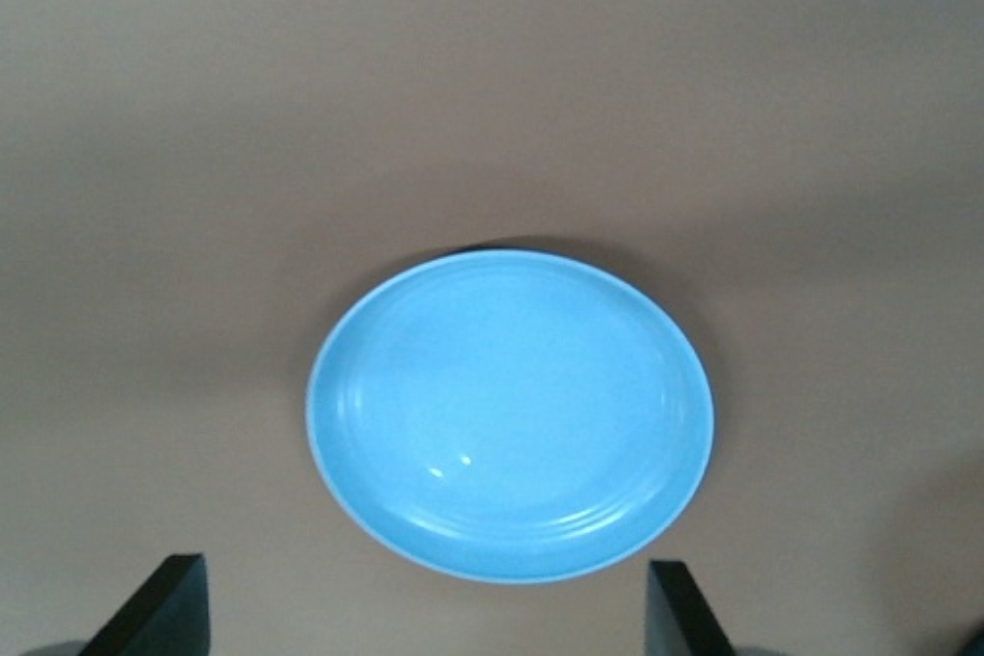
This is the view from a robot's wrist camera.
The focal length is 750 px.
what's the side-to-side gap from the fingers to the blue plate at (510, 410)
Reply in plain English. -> 27 millimeters to the right, roughly.
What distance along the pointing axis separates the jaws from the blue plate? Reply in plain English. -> Roughly 218 millimeters ahead of the tips.
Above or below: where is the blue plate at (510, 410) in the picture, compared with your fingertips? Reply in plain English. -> The blue plate at (510, 410) appears above the fingertips in the picture.
